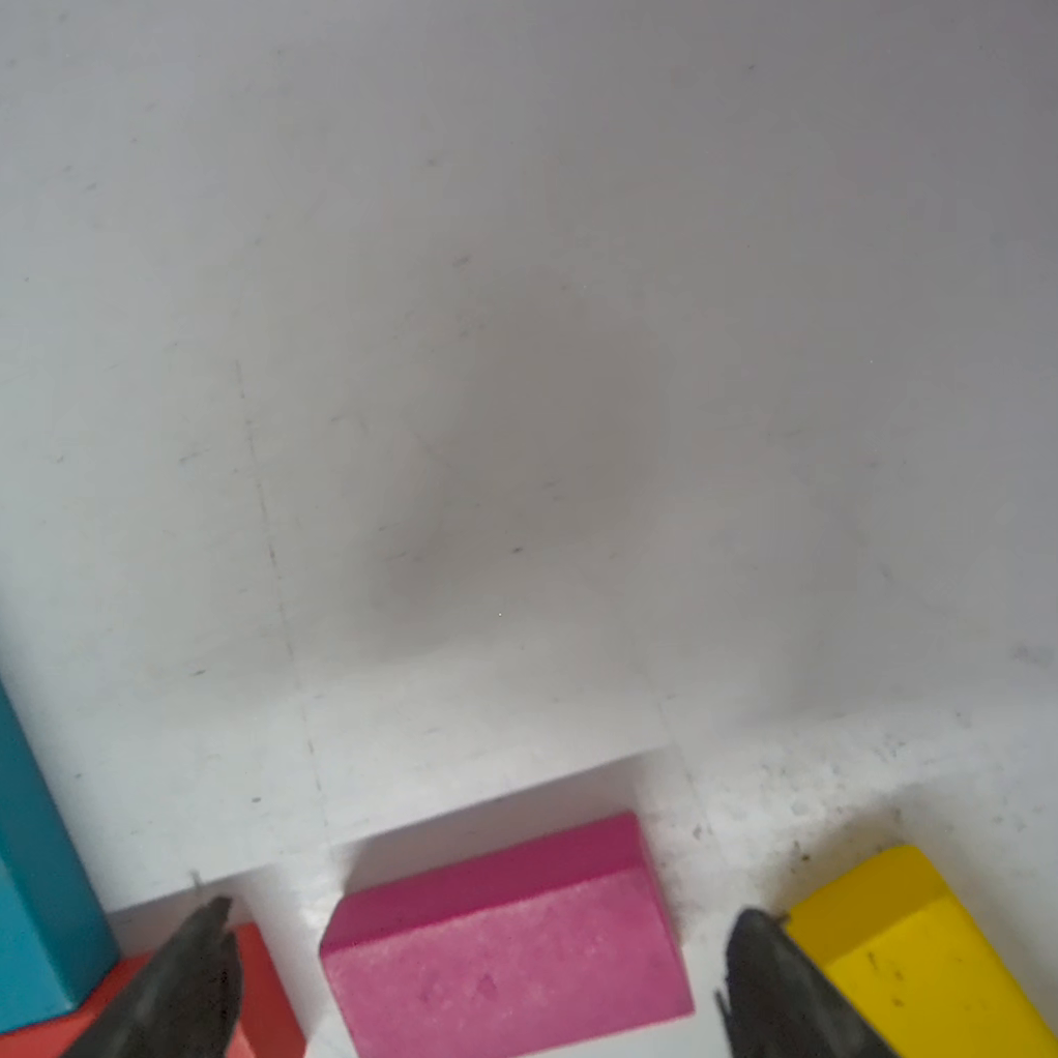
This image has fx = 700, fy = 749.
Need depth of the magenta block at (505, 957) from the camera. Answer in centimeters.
about 11.7 cm
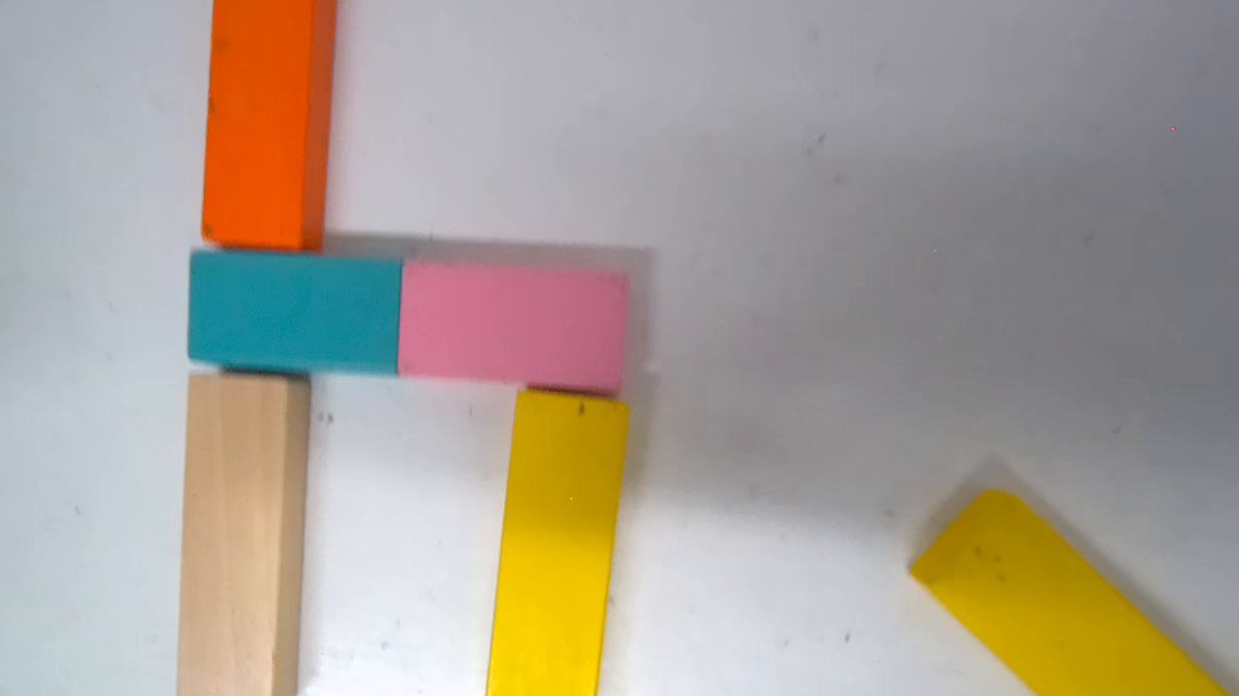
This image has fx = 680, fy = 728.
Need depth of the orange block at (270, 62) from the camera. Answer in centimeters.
about 17.9 cm
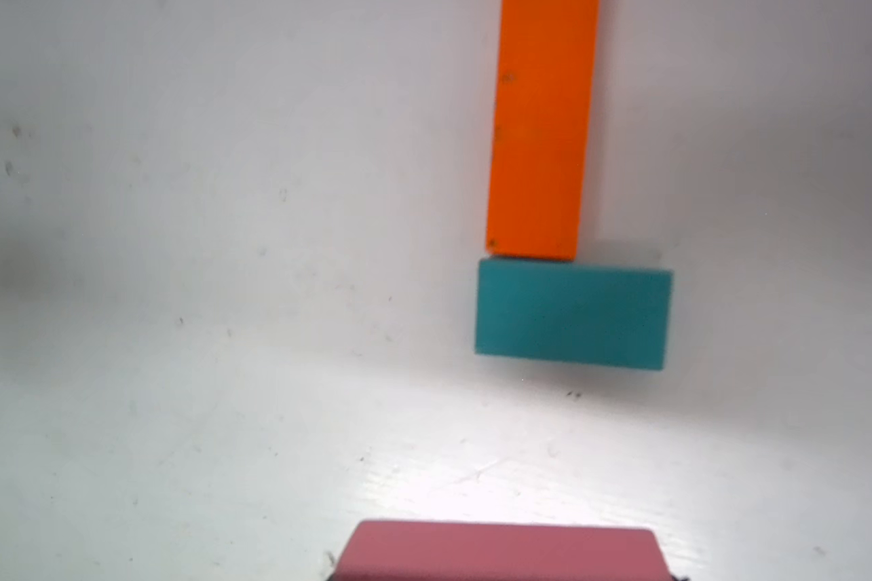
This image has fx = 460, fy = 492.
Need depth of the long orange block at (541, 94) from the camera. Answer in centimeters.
about 13.4 cm
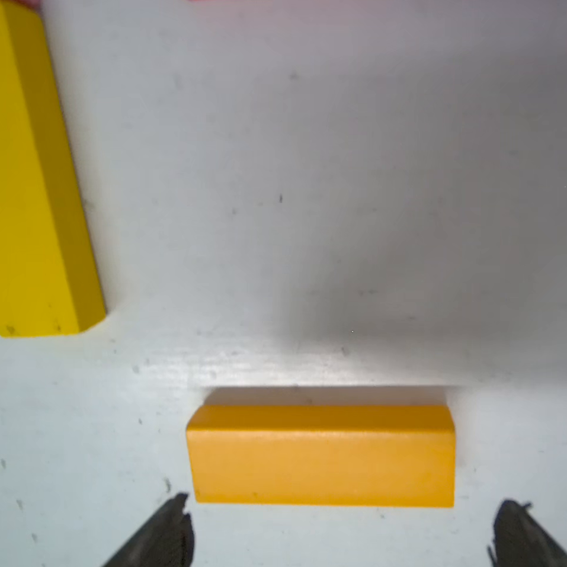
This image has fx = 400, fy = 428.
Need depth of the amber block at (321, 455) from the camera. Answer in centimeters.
about 13.0 cm
